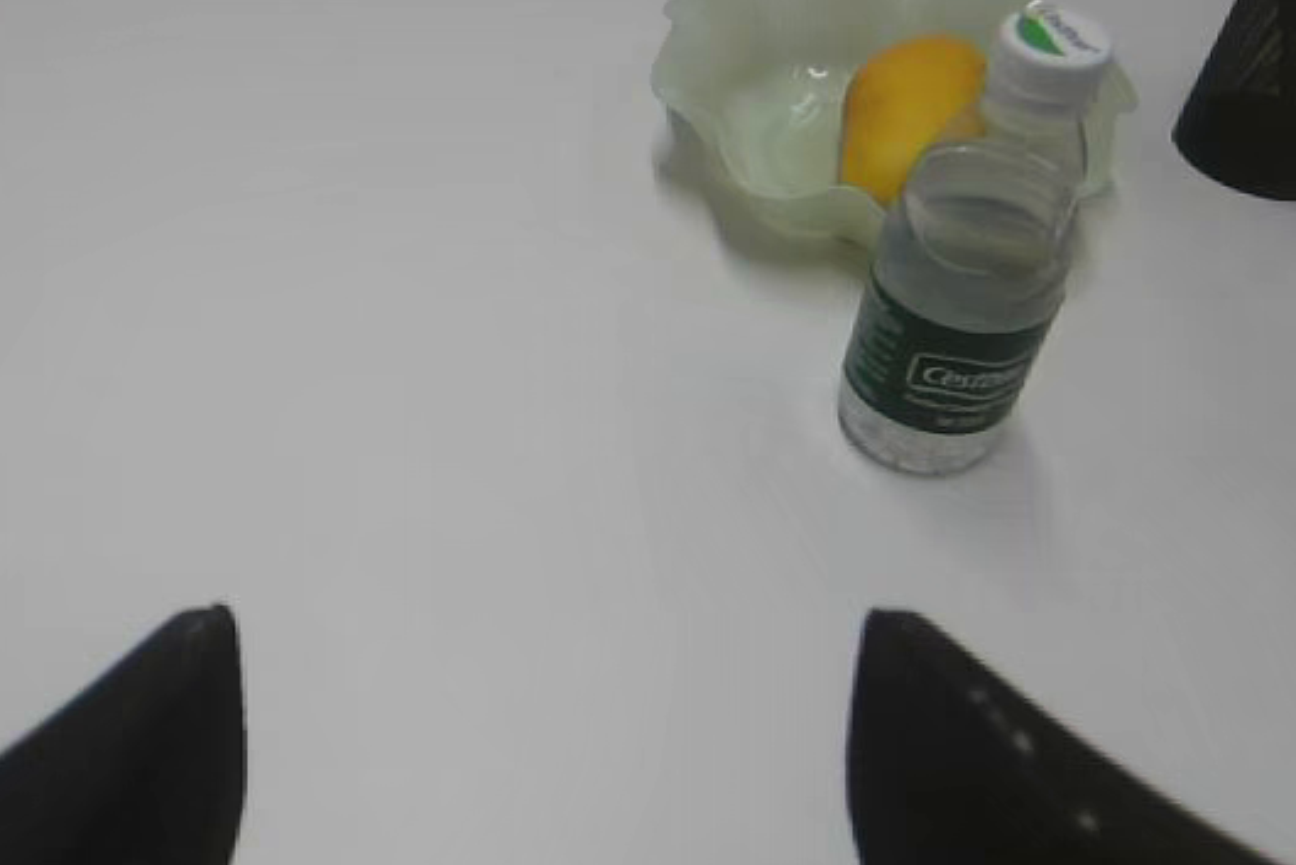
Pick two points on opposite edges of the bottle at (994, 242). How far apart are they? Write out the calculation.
Real size: about 5.5 cm
Edge pixels: (890, 212), (1066, 264)
Size in the image = sqrt((1066 - 890)^2 + (264 - 212)^2) = 184 px
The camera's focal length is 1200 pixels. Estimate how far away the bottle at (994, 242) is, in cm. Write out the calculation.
Distance = focal length * real size / size in the image = 1200 * 5.5 / 184 = 35.9 cm
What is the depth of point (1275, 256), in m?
0.536
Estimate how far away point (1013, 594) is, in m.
0.411
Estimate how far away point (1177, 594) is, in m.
0.413
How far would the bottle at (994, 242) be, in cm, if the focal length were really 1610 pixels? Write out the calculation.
Distance = focal length * real size / size in the image = 1610 * 5.5 / 184 = 48.1 cm
